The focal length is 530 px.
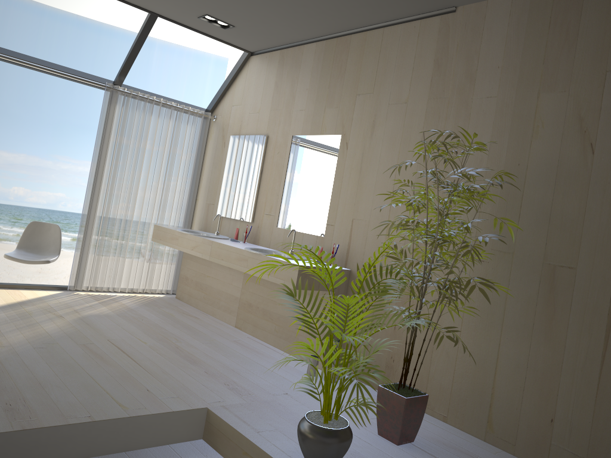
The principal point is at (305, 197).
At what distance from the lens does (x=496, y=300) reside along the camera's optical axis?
3.17m

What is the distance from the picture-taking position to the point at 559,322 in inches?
113

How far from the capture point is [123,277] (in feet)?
18.1

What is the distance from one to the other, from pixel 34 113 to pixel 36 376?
42.4ft

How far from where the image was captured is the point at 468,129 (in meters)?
3.50

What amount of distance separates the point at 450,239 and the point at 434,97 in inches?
52.1

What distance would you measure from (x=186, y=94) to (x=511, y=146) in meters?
13.7

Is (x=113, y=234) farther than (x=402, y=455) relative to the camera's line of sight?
Yes

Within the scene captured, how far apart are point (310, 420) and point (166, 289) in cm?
373

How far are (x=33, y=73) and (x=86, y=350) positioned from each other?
12.7 m

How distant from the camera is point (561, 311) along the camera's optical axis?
2.88 metres

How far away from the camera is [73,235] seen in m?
14.6

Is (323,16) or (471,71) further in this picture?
(323,16)

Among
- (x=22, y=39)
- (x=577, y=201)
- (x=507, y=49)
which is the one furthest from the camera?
(x=22, y=39)

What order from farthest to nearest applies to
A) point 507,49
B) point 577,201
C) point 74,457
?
point 507,49
point 577,201
point 74,457

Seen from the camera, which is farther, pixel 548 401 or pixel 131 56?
pixel 131 56

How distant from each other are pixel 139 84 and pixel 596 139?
559 inches

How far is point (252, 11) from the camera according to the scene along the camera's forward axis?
14.6 ft

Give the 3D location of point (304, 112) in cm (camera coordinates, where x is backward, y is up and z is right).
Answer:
(-482, 78, -1)

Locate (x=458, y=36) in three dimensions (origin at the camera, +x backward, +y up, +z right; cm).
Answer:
(-367, 112, 106)

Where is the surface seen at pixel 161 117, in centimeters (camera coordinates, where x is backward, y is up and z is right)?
(-562, 85, -153)

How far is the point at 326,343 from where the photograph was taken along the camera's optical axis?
230 cm

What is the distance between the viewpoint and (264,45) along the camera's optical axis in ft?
17.5
